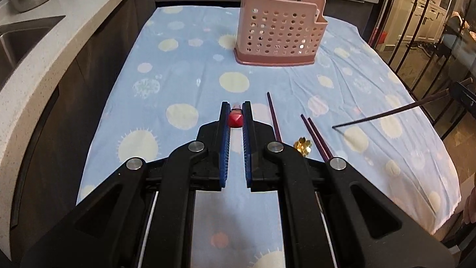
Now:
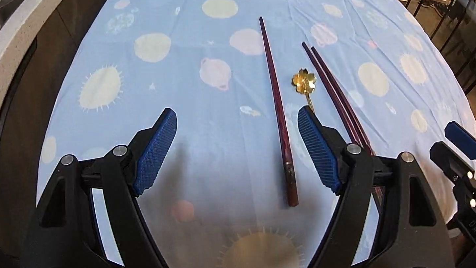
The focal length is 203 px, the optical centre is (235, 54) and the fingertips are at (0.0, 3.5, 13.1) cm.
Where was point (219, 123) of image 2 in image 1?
[241, 178]
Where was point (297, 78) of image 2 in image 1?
[297, 144]
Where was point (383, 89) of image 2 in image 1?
[363, 146]
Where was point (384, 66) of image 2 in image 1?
[365, 127]
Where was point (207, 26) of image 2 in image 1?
[225, 99]
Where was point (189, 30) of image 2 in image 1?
[211, 103]
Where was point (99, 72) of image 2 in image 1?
[134, 133]
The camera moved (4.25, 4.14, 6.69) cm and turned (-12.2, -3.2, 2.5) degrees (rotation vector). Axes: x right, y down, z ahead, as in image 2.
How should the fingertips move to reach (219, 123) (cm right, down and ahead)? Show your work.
Same point in image 1: (241, 178)
Lens distortion: too large to triangulate
Depth by eye ≈ 17.9 cm
Right of the camera ≈ -1.5 cm
Down from the camera ≈ 6.3 cm
Offset = (right, down, depth) − fingertips = (-1.5, 6.3, 17.9) − (0.0, 3.5, 13.1) = (-1.5, 2.8, 4.8) cm
Would the fingertips close on that exact spot? no
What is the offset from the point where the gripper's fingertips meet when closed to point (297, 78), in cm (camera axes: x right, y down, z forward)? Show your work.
Same point in image 1: (297, 144)
Lens distortion: too large to triangulate
Depth by eye ≈ 20.8 cm
Right of the camera ≈ 6.5 cm
Down from the camera ≈ 2.5 cm
Offset = (right, down, depth) − fingertips = (6.5, 2.5, 20.8) − (0.0, 3.5, 13.1) = (6.5, -1.0, 7.7) cm
Would the fingertips close on that exact spot? no
